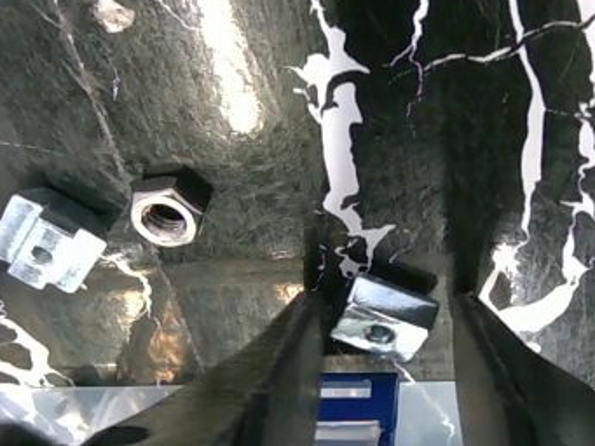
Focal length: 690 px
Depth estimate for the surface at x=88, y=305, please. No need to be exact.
6 inches
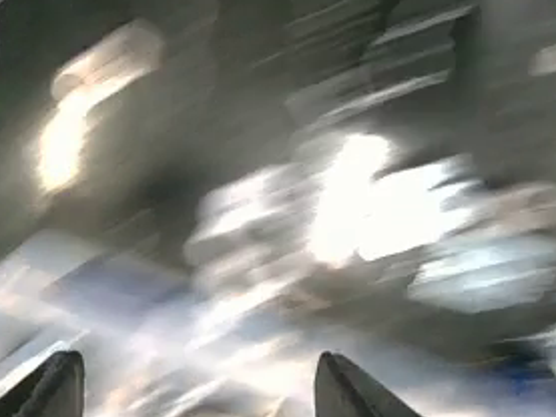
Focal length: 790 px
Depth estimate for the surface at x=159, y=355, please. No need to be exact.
10 inches
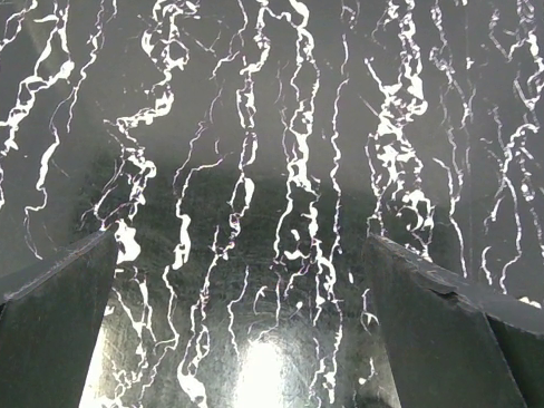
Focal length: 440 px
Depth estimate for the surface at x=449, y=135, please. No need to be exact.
20 inches
